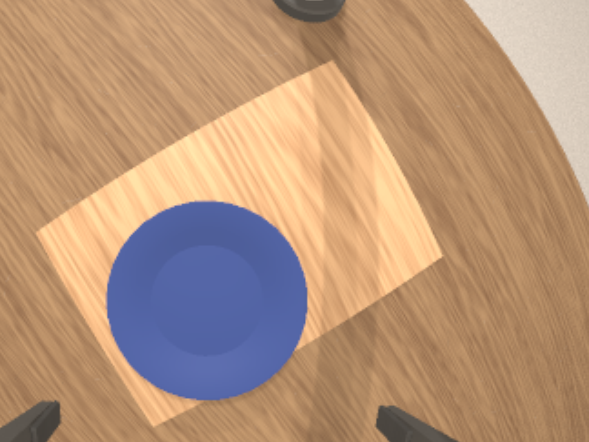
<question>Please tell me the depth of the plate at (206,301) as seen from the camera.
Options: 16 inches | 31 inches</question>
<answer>16 inches</answer>
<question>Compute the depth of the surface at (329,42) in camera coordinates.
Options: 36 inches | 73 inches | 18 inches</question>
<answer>18 inches</answer>
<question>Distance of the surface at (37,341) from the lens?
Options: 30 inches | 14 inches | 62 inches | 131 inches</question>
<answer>14 inches</answer>
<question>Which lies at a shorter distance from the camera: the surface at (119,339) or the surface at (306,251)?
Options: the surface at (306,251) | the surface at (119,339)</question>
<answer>the surface at (119,339)</answer>
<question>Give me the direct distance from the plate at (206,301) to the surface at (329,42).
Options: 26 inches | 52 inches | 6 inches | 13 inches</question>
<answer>13 inches</answer>
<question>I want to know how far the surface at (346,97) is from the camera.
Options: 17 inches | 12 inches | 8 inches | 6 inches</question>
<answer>17 inches</answer>
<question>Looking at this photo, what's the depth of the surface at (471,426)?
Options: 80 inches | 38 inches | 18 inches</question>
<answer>18 inches</answer>
